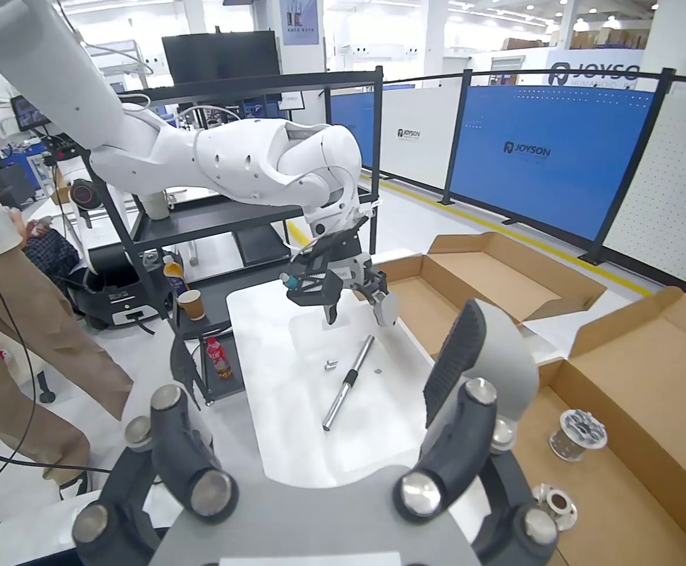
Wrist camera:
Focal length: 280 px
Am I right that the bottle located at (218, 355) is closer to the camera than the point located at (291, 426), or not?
No.

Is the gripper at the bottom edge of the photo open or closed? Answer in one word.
Open

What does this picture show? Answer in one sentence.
A white robot arm reaches over a white work surface holding a metallic rod and small metal pieces, with open cardboard boxes to the right and a black shelf unit behind.

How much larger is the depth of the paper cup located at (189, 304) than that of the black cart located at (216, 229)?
Approximately 6.5 inches.

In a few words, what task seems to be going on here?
Sorting metal parts into boxes

